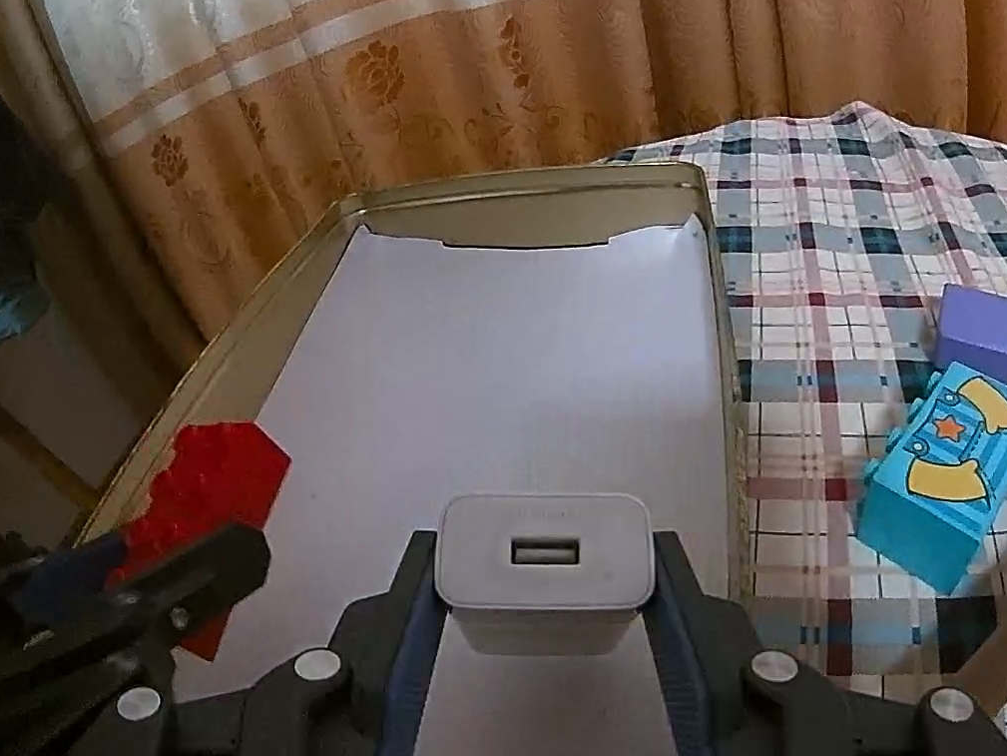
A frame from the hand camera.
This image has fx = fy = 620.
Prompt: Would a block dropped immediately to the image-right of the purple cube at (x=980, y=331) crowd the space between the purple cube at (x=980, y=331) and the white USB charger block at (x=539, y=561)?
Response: No

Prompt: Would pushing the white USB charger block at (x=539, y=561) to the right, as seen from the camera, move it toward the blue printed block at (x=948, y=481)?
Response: Yes

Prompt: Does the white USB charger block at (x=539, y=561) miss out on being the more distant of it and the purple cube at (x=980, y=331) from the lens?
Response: Yes

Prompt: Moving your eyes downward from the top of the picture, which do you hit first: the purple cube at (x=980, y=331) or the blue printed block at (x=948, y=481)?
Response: The purple cube

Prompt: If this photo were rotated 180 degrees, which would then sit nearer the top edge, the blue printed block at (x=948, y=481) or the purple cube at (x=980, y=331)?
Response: The blue printed block

